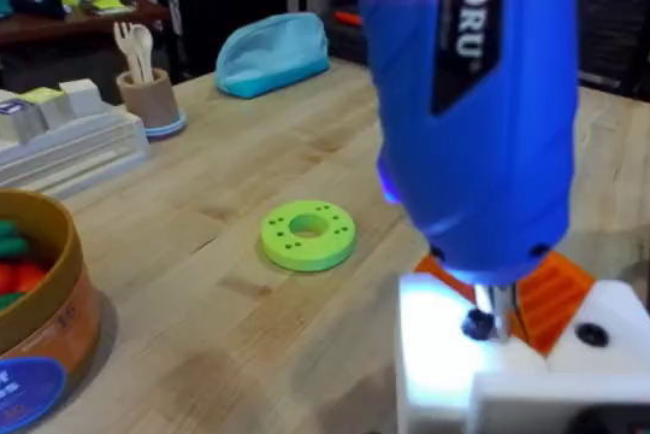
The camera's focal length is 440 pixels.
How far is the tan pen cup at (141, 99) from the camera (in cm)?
50.3
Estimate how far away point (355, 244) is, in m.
0.431
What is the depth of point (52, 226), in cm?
30.0
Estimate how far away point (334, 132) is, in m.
0.613
